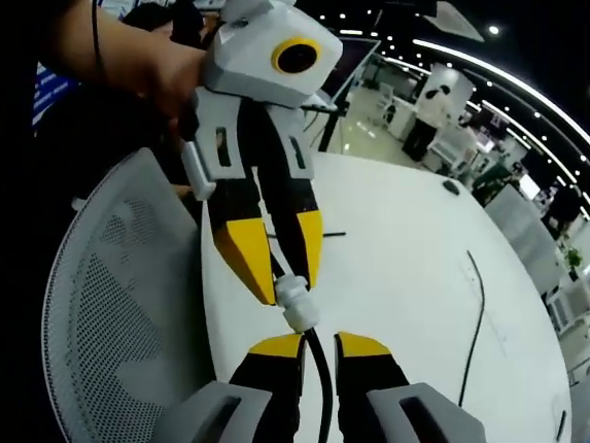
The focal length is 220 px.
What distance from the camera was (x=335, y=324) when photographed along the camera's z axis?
284mm

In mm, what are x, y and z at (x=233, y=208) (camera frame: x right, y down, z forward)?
(-30, -6, 103)

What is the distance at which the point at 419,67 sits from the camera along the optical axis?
13.950 feet

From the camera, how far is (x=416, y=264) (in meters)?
0.410

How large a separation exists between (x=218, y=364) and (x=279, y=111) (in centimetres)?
26.9

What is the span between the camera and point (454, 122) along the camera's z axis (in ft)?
7.250

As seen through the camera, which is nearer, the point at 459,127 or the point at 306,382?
the point at 306,382

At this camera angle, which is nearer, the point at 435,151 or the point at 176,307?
the point at 176,307

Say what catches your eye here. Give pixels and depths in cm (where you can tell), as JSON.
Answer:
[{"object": "cable", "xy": [323, 383]}, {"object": "gland", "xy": [295, 302], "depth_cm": 11.0}]

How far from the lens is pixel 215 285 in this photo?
0.284 m

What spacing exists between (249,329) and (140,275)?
152 mm

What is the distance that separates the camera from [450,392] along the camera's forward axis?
0.688 ft

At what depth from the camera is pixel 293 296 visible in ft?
0.363

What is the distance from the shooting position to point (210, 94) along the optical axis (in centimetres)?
10.3

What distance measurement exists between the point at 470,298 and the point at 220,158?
56.6 centimetres

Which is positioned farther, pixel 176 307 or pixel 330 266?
pixel 330 266

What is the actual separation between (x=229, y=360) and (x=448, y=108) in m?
3.724

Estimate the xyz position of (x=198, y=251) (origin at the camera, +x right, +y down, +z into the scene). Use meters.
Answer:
(-0.160, 0.049, 0.332)
